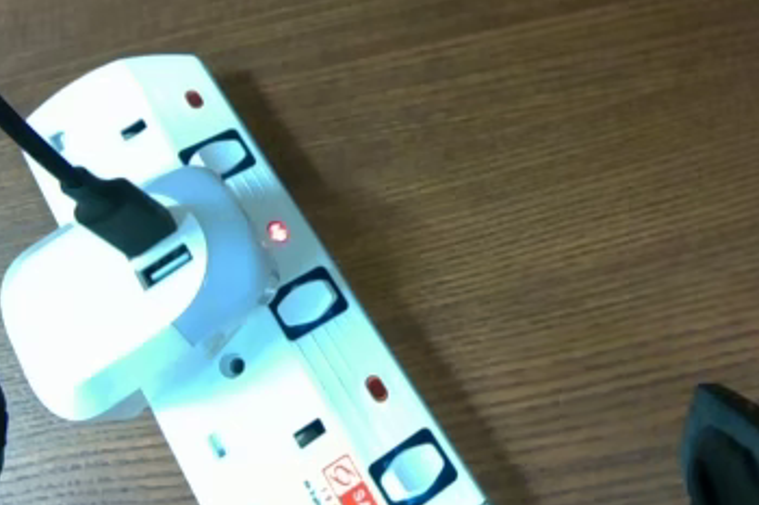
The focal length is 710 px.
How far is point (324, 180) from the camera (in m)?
0.239
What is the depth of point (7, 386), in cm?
22.9
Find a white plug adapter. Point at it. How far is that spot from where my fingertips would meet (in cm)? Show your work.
Where the fingertips would meet: at (343, 417), depth ~ 9.5 cm
White plug adapter: at (118, 321), depth ~ 17.4 cm
Forward = object depth - fingertip depth = 17.4 - 9.5 = 7.9 cm
Right of the fingertips ~ -5.6 cm
Down from the fingertips ~ 0.6 cm
Straight-line distance = sqrt(forward**2 + right**2 + down**2) = sqrt(7.9**2 + (-5.6)**2 + 0.6**2) = 9.7 cm
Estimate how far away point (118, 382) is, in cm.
17.4
